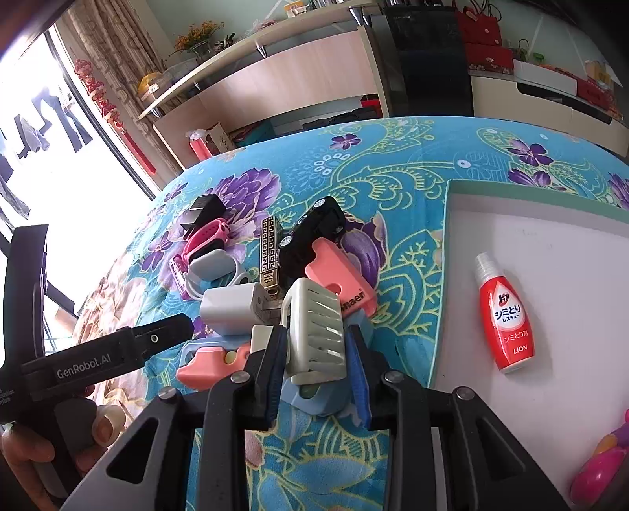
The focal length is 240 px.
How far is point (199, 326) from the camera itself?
0.193 m

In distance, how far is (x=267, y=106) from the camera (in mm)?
1255

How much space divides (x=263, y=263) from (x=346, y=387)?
11.4 centimetres

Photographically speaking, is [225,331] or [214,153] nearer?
[225,331]

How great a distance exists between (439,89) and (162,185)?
167.6 centimetres

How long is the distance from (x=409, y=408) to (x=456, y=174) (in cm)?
22.4

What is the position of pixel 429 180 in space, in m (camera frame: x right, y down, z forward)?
(0.112, -0.088, 0.203)

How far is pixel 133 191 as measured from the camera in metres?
1.306

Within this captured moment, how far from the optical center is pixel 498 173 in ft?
0.579

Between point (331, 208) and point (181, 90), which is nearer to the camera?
point (331, 208)

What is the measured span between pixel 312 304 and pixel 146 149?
1.606 metres

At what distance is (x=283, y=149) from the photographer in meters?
0.344

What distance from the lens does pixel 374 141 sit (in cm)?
26.6

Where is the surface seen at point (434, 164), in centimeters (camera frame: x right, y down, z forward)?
(12.6, -11.1, 21.2)

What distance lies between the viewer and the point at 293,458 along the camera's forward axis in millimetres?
109

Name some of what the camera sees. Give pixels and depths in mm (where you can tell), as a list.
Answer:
- pink toy [602, 468]
- red stain-remover bottle [505, 318]: 96 mm
- salmon block [342, 279]: 153 mm
- white tray [550, 244]

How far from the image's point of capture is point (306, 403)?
0.115 meters

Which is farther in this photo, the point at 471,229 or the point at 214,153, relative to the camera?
the point at 214,153
